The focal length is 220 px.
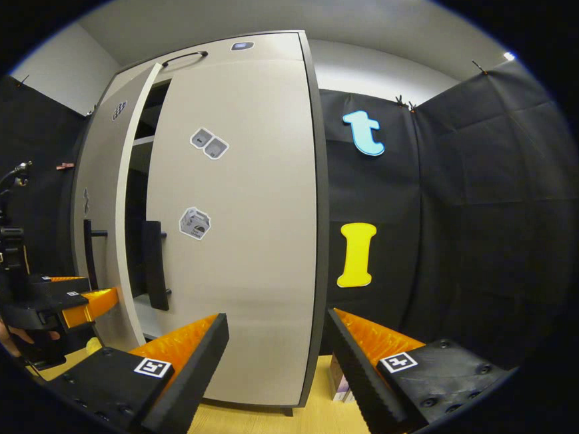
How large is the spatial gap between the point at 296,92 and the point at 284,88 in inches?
0.75

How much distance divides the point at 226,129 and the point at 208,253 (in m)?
0.196

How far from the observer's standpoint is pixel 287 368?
0.266 meters

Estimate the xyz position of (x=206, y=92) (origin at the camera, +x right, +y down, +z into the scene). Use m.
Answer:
(-0.128, -0.230, 0.271)

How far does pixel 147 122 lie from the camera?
1.642 ft

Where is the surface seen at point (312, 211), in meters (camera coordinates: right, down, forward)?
(0.029, -0.008, 0.272)

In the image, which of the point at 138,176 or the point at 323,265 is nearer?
the point at 323,265

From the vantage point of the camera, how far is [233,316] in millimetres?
261

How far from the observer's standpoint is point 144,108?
400 millimetres

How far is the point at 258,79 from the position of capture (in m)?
0.278

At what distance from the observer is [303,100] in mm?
280

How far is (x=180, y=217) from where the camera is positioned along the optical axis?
25.9 cm

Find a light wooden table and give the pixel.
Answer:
(256, 430)

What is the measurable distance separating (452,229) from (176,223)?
38.84 inches

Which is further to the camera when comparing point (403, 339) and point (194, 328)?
point (194, 328)

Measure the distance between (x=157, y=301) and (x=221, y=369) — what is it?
17.7 centimetres

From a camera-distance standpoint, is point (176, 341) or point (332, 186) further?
point (332, 186)

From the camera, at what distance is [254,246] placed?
265mm

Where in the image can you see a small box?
(339, 387)
